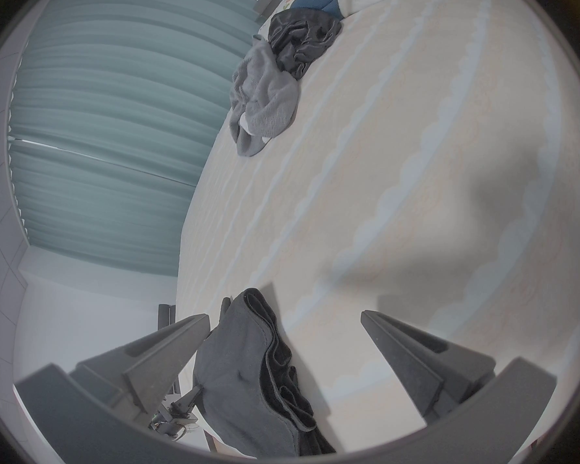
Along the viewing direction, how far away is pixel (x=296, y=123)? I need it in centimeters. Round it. Close to 22 cm.
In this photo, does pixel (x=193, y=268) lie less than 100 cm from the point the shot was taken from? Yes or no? yes
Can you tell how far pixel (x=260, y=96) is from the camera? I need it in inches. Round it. About 8 in from the camera.
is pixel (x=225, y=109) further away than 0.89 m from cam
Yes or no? yes
